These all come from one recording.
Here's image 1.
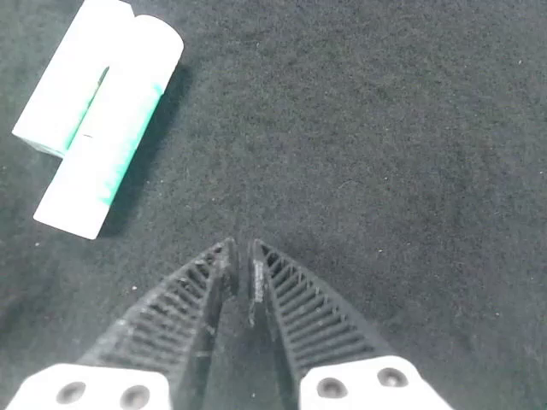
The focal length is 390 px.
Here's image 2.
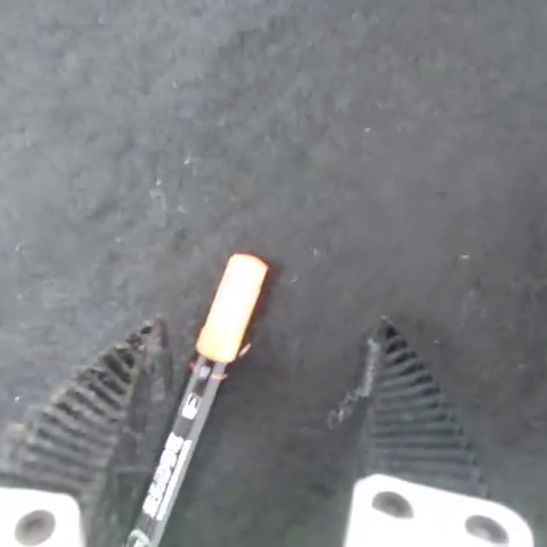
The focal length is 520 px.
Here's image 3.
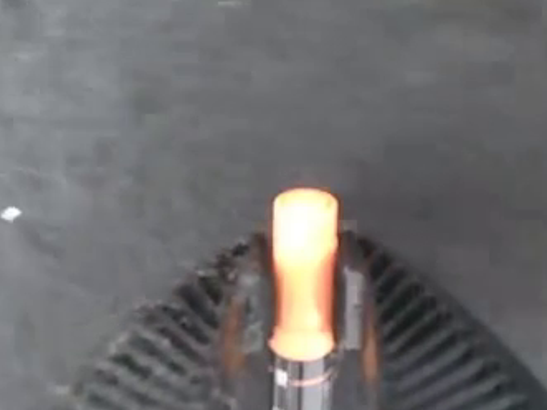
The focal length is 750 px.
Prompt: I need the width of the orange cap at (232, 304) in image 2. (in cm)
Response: To grasp the orange cap at (232, 304) in image 2, the gripper must open about 1.1 centimetres.

